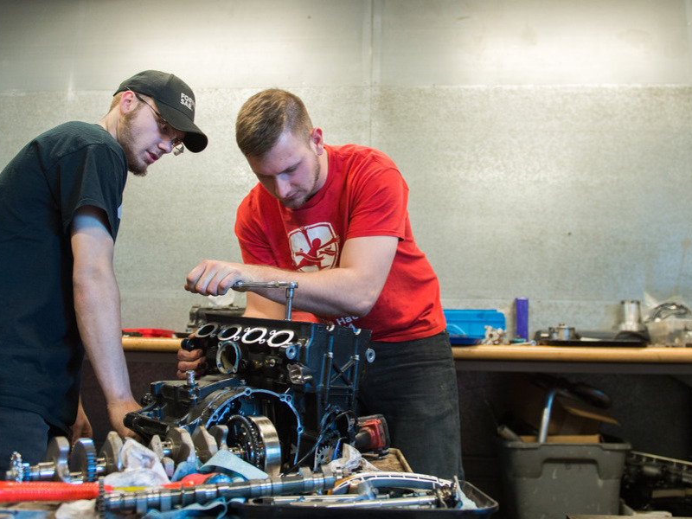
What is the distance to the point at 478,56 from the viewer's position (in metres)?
3.58

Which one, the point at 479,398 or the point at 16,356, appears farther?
the point at 479,398

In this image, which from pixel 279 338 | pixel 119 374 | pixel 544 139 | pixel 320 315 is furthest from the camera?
pixel 544 139

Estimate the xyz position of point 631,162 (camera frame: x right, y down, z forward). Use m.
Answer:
(1.57, -0.54, 3.46)

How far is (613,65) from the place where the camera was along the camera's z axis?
3.53 m

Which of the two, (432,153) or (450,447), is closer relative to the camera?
(450,447)

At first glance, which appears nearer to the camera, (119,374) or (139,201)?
(119,374)

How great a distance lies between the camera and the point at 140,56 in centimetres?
376

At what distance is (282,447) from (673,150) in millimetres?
3105

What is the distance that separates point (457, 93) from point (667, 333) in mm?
1676

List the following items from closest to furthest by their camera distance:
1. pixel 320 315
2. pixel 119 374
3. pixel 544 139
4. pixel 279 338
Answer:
pixel 279 338 → pixel 119 374 → pixel 320 315 → pixel 544 139

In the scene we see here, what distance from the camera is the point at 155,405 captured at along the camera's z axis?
121 cm

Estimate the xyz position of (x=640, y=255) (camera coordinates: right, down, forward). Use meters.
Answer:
(1.60, -0.02, 3.40)

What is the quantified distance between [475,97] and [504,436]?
1842mm

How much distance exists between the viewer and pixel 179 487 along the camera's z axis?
0.79 metres

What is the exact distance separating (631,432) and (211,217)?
2610 millimetres

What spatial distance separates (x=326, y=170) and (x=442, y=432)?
82cm

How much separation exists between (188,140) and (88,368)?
226cm

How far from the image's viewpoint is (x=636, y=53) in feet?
11.6

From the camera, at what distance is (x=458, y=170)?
3.52 meters

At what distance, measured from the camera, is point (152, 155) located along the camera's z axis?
5.92ft

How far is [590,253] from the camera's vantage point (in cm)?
343

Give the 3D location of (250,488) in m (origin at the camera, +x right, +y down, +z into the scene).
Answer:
(-0.12, 0.29, 0.80)
